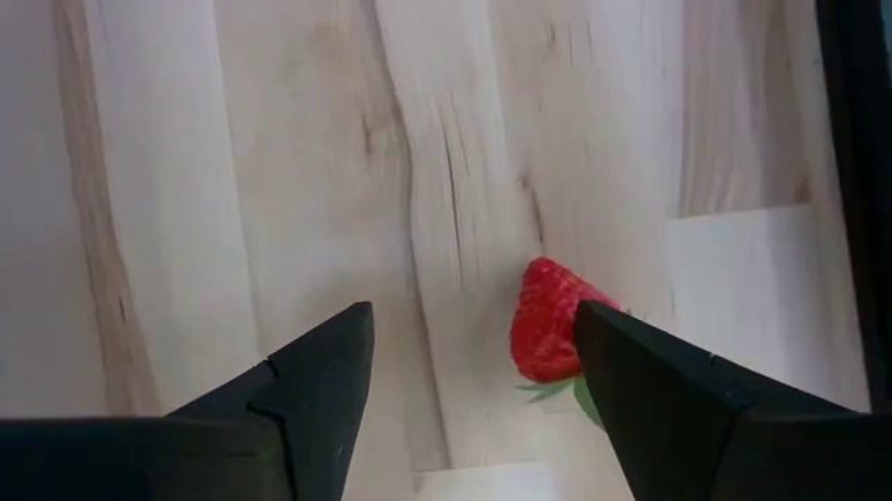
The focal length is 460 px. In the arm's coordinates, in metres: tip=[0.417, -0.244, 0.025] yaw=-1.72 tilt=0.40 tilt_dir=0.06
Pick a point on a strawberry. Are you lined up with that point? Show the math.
Strawberry: at (555, 290)
Where the gripper would land: (487, 314)
Gap right in the image ≈ 0.017 m
Gap up in the image ≈ 0.009 m
Image right, in the arm's axes = (cos(yaw), sin(yaw)) = (cos(-1.72), sin(-1.72)) = (-0.149, -0.989)
Image up, in the arm's axes = (-sin(yaw), cos(yaw)) = (0.989, -0.149)
Move = gap right × image right + gap up × image up = 0.017 × (-0.149, -0.989) + 0.009 × (0.989, -0.149) = (0.006, -0.018) m
Target = tip + move = (0.417, -0.244) + (0.006, -0.018) = (0.423, -0.262) m
Length of the move = √(0.006² + (-0.018)²) = 0.019 m
Lined up (within 0.02 m)? 0.019 < 0.02, so yes
